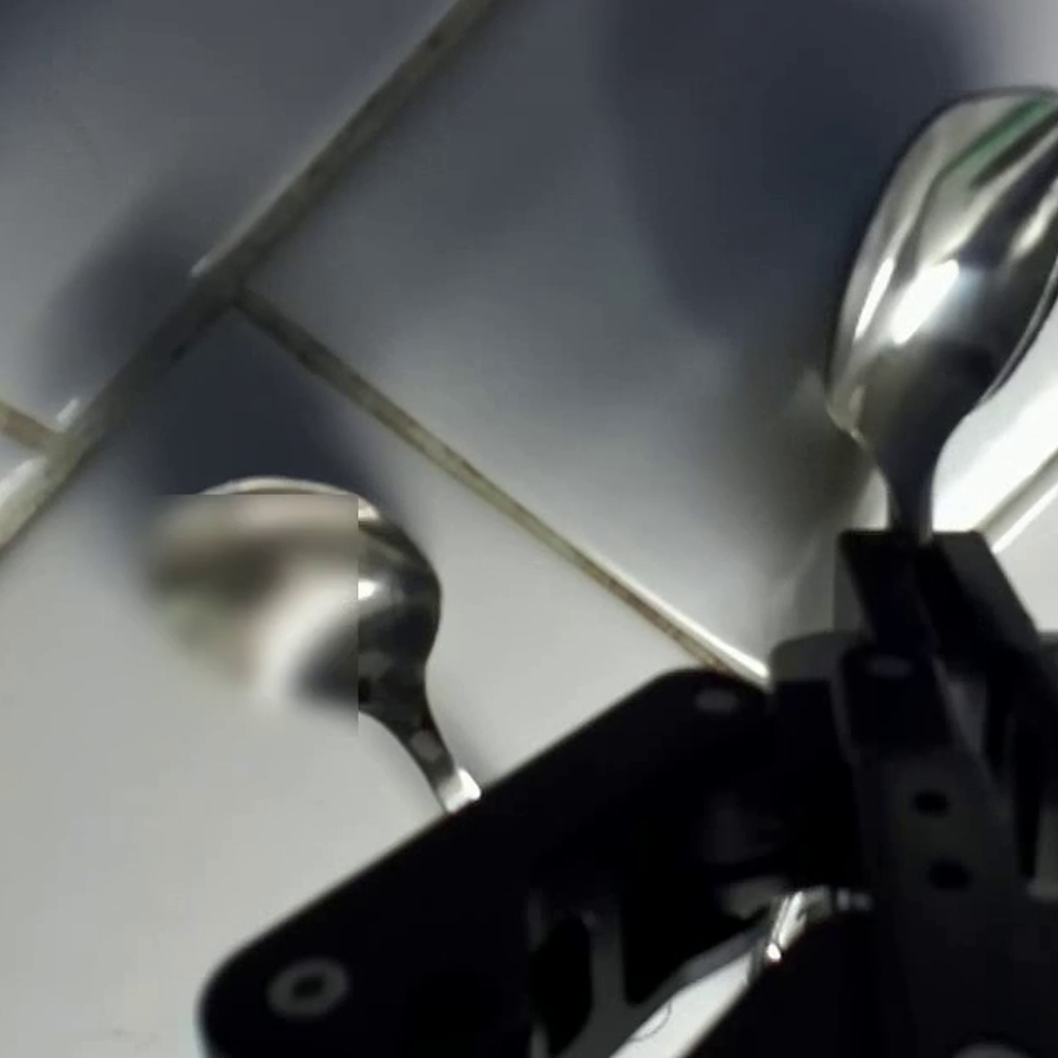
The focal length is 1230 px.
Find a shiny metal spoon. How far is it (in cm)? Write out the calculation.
Pixel: (296, 584)
Endpoints: (294, 699), (399, 529)
Size in pixels = √((399 − 294)² + (699 − 529)²) = 200 px
Real size ≈ 2.6 cm
Depth = focal length × real size ÷ size in pixels = 1230 × 2.6 ÷ 200 = 16.0 cm
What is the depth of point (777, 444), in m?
0.172
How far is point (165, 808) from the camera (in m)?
0.166
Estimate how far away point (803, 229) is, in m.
0.159
